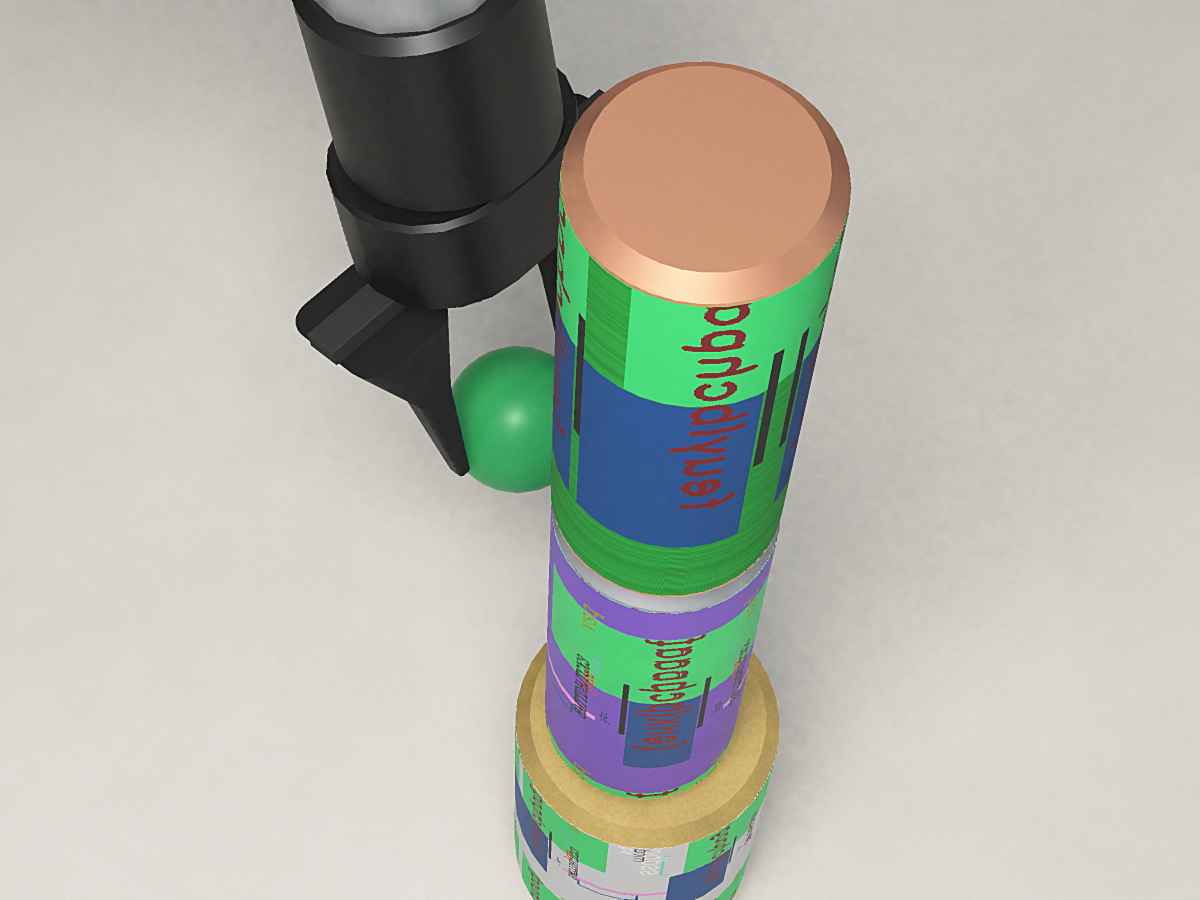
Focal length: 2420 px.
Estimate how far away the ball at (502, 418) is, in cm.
69.9
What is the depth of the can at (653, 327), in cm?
47.3
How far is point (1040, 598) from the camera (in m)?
0.817
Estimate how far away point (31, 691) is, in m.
0.789
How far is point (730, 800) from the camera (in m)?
0.664
